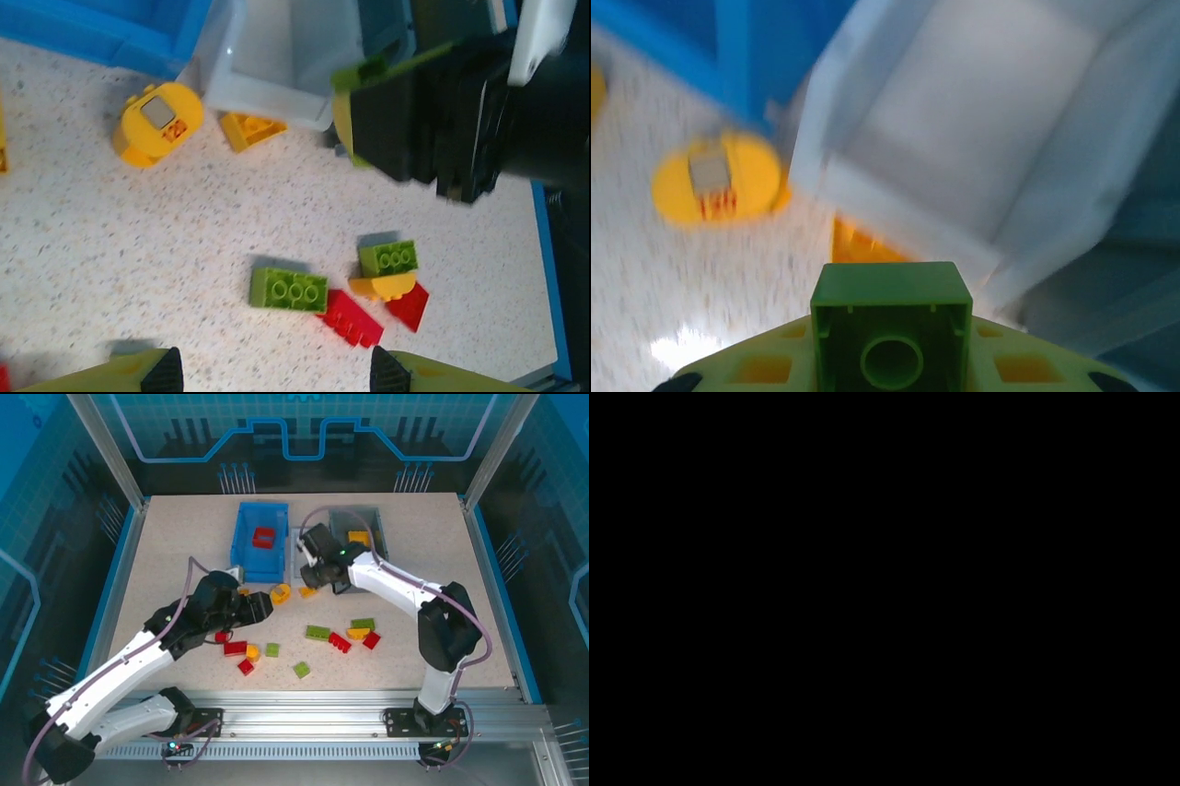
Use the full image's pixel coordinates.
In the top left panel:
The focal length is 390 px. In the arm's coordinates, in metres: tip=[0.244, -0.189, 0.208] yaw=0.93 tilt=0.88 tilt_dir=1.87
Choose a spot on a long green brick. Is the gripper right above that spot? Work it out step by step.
Long green brick: pixel (289, 288)
Going straight down, the gripper lands at: (103, 328)
Error right in the image: about 0.132 m
Error up in the image: about 0.029 m
Image right, in the arm's axes = (cos(yaw), sin(yaw)) = (cos(0.93), sin(0.93)) = (0.598, 0.802)
Image up, in the arm's axes = (-sin(yaw), cos(yaw)) = (-0.802, 0.598)
Move = error right * image right + error up * image up = 0.132 * (0.598, 0.802) + 0.029 * (-0.802, 0.598) = (0.056, 0.123) m
Target = tip + move = (0.244, -0.189) + (0.056, 0.123) = (0.300, -0.066) m
Length of the move = sqrt(0.056^2 + 0.123^2) = 0.135 m
Lined up (within 0.02 m)? 0.135 >= 0.02, so no
